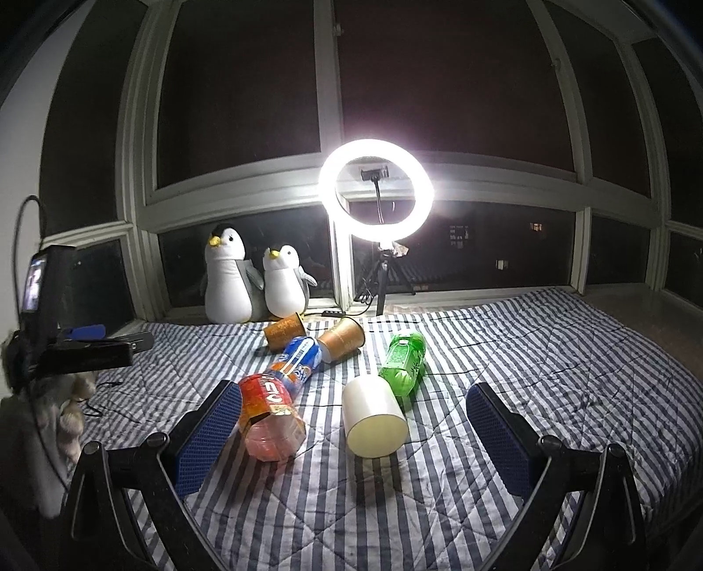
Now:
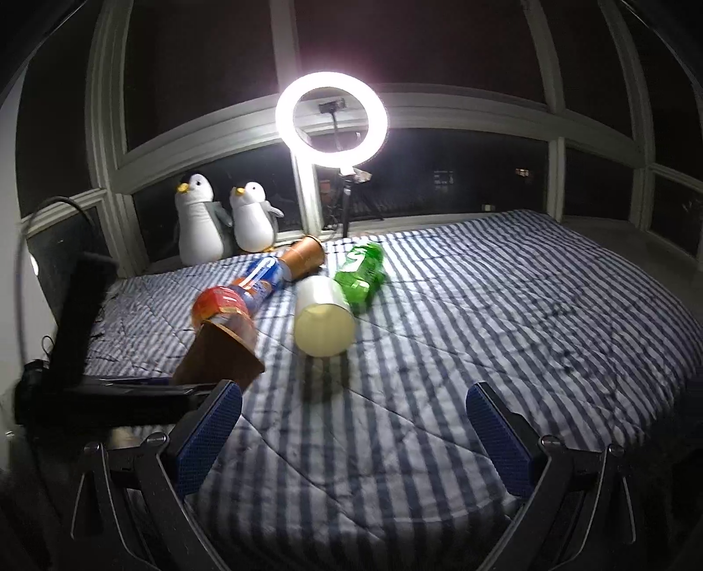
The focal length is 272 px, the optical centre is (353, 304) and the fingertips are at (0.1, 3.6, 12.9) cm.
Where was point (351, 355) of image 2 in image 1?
[401, 457]
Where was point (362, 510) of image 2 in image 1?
out of view
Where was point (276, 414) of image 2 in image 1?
[330, 516]
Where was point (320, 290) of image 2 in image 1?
[372, 395]
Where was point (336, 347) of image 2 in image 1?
[387, 450]
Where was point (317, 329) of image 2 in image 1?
[372, 434]
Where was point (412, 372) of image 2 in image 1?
[459, 475]
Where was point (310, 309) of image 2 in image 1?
[369, 418]
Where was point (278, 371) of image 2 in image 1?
[327, 469]
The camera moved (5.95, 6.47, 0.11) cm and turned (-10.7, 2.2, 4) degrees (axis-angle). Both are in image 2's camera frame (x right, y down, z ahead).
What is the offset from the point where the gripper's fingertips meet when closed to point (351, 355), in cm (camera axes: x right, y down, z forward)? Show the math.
Same point in image 1: (401, 457)
Lens distortion: too large to triangulate
Depth ≈ 32.2 cm
Right of the camera ≈ -0.2 cm
Down from the camera ≈ 6.2 cm
From the fingertips = (right, down, depth) − fingertips = (-0.2, 6.2, 32.2) − (0.1, 3.6, 12.9) = (-0.3, 2.6, 19.3) cm
Between the fingers? no
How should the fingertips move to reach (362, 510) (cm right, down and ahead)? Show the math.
Same point in image 1: out of view, so can't triangulate
Depth ≈ 16.6 cm
Right of the camera ≈ 0.7 cm
Down from the camera ≈ 16.0 cm
From the fingertips = (right, down, depth) − fingertips = (0.7, 16.0, 16.6) − (0.1, 3.6, 12.9) = (0.6, 12.4, 3.7) cm
Between the fingers? no
